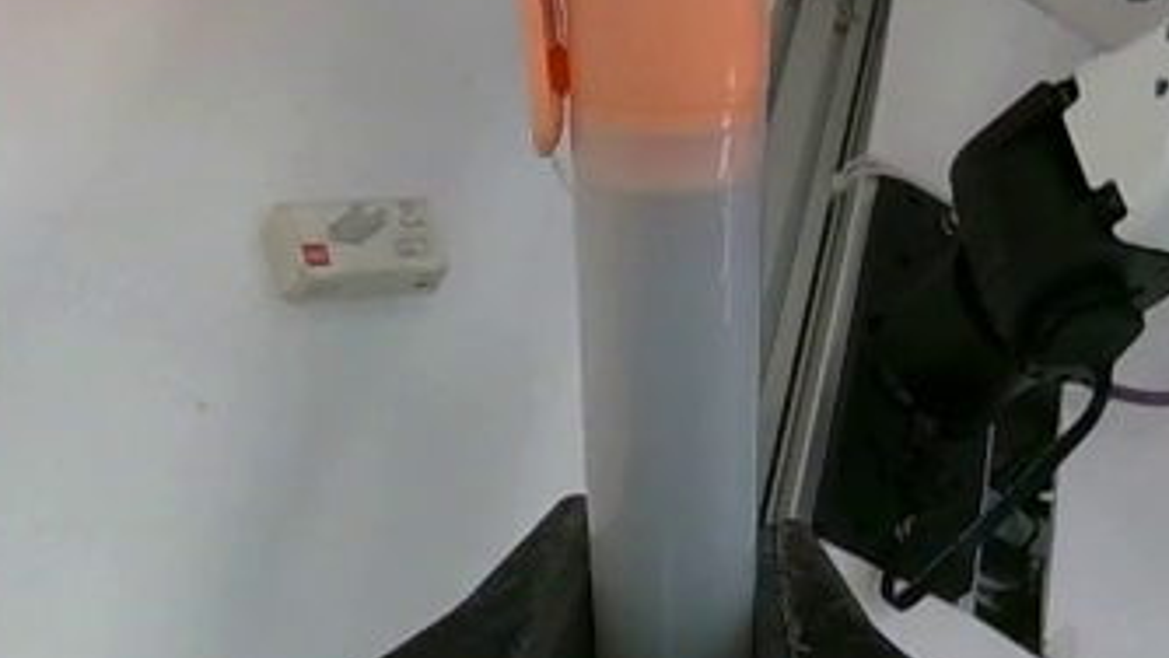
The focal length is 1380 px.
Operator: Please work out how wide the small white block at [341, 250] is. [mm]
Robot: 32 millimeters
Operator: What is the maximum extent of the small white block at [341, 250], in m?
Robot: 0.06 meters
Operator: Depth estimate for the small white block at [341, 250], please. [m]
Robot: 0.46 meters
